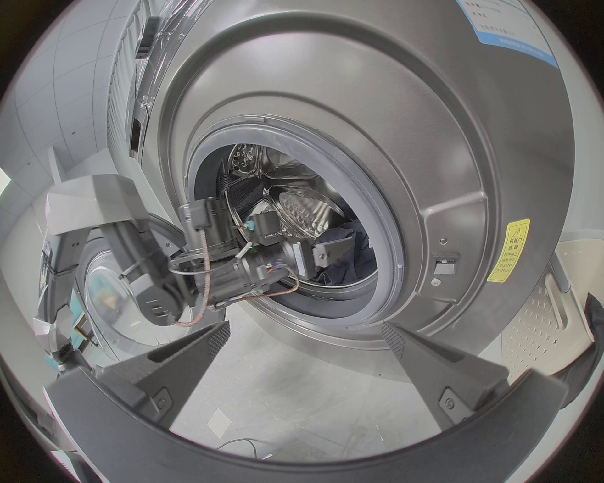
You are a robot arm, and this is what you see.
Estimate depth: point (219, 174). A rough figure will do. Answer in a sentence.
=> The distance between the lens and point (219, 174) is 9 inches.
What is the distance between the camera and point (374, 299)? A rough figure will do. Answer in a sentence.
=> The z-distance from the camera to point (374, 299) is 6 inches.
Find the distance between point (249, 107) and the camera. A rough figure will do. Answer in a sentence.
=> The estimated depth of point (249, 107) from the camera is 4 inches.
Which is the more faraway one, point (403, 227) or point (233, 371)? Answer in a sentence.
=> Comparing how far point (403, 227) and point (233, 371) are from the camera, the farther is point (233, 371).
